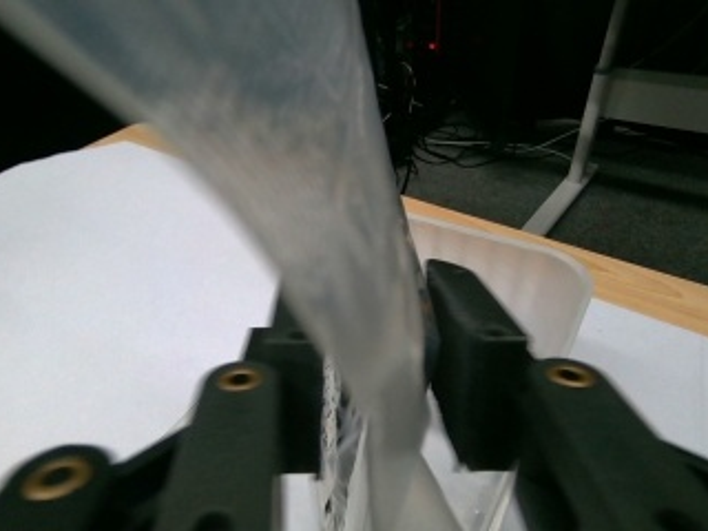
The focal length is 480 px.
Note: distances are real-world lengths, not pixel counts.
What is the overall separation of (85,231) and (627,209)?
5.062 feet

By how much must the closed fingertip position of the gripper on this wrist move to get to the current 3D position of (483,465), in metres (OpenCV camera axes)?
(0.018, 0.028, -0.030)

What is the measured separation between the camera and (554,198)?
1.556 meters

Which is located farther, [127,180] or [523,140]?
[523,140]

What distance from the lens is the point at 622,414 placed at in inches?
2.54

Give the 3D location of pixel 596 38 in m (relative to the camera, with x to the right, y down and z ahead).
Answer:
(0.800, -0.751, 1.617)

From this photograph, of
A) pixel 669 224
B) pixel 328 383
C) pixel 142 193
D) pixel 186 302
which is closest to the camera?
pixel 328 383

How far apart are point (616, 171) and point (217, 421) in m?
1.895

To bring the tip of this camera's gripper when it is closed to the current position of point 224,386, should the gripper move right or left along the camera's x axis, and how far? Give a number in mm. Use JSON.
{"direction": "left", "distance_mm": 23}

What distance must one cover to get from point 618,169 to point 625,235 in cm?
39.5

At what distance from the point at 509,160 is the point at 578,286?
1.705 metres

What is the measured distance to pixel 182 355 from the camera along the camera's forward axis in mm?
323

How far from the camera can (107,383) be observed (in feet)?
1.013

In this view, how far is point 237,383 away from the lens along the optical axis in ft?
0.234

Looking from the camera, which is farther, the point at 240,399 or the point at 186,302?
the point at 186,302

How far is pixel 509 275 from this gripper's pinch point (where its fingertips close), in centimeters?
15.6

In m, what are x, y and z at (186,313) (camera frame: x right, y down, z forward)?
(-0.125, 0.036, 0.355)

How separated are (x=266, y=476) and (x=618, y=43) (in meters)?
1.621

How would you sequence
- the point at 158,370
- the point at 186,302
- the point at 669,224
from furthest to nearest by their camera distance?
the point at 669,224, the point at 186,302, the point at 158,370

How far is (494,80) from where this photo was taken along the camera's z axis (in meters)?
1.674

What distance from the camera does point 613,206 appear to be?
153.0cm

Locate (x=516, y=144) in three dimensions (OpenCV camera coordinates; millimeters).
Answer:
(613, -456, 1844)

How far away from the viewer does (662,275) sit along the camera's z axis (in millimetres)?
375

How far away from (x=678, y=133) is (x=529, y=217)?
691 millimetres

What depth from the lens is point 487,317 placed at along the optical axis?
8.4 centimetres

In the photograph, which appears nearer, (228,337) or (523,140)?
(228,337)

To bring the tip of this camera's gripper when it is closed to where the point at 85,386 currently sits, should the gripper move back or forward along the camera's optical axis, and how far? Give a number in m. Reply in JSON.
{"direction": "forward", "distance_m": 0.195}
